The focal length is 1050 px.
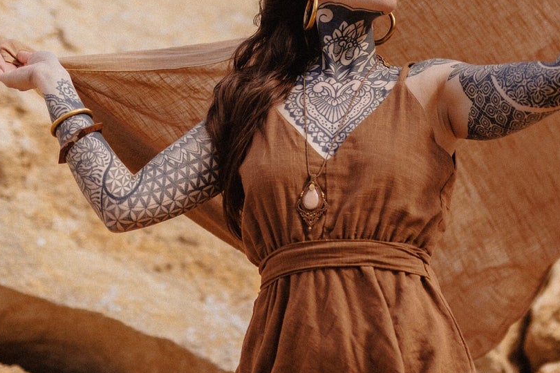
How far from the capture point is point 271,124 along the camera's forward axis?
2.53 meters

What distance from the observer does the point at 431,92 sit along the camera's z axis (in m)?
2.45

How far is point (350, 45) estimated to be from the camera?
8.53 ft

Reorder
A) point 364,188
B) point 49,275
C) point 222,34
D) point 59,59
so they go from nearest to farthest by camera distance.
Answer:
point 364,188, point 59,59, point 49,275, point 222,34

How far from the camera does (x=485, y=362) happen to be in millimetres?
4629

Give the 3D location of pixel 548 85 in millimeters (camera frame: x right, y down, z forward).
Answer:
(565, -212, 2156)

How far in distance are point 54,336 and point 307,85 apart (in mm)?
2133

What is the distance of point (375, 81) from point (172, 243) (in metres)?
2.22

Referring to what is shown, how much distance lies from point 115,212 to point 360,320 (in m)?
0.63

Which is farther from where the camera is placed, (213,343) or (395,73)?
(213,343)

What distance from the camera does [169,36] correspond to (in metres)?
5.42

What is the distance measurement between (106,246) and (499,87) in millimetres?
2511

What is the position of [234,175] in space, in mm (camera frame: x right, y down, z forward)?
(-109, -29, 2600)

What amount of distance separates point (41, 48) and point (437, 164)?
120 inches

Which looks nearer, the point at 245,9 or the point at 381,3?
the point at 381,3

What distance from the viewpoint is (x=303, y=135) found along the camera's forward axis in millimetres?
2473

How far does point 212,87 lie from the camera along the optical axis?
130 inches

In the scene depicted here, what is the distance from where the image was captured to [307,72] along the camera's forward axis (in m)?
2.66

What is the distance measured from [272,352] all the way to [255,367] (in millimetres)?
55

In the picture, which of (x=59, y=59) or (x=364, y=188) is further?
(x=59, y=59)

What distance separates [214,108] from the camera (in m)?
2.68

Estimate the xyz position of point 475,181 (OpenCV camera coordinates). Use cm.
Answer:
(67, -2, 356)

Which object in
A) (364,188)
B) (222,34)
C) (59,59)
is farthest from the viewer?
(222,34)
